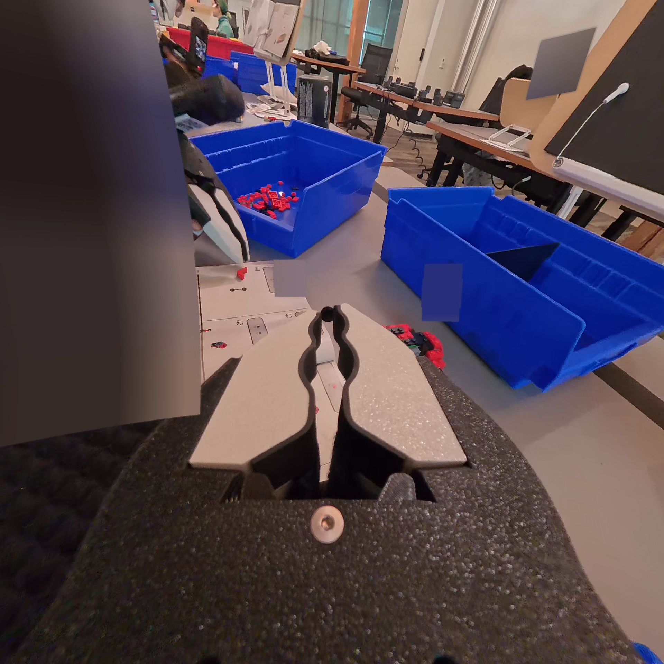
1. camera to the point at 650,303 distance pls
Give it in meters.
0.32 meters.
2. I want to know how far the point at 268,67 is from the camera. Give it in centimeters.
Looks like 103 centimeters.
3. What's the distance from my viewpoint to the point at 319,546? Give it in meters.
Close to 0.05 meters.
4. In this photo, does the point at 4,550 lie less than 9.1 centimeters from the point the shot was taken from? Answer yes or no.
no
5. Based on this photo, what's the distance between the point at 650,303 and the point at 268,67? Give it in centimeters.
Looks like 133 centimeters.
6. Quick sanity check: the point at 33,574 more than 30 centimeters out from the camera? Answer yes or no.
no
